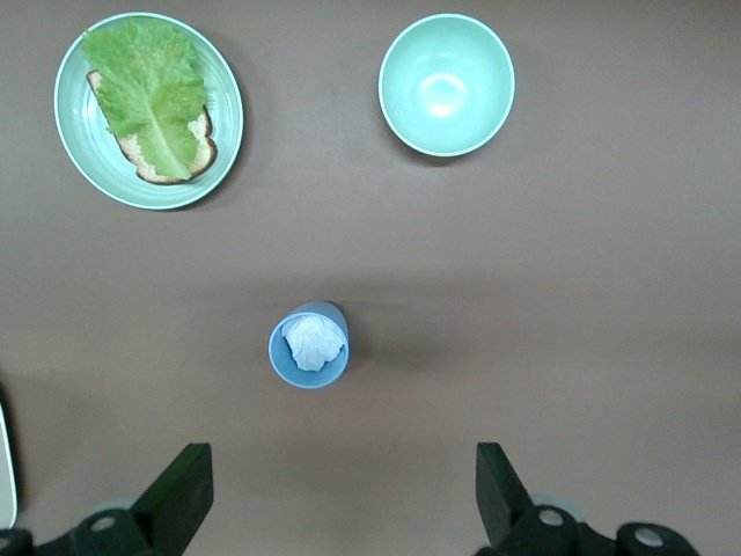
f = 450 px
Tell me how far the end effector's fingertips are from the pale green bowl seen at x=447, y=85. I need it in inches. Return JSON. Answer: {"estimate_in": 16.9}
